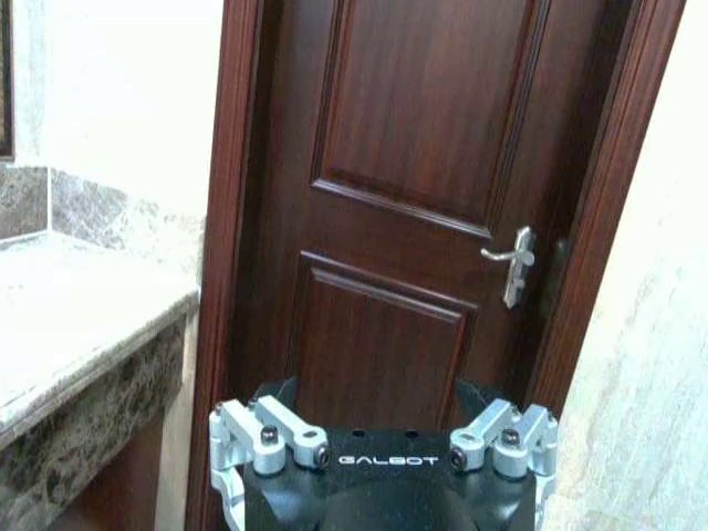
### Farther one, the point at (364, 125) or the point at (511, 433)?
point at (364, 125)

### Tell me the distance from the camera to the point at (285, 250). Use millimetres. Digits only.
875

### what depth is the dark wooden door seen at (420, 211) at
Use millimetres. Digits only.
830

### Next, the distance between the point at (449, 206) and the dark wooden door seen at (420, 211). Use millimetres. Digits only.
65

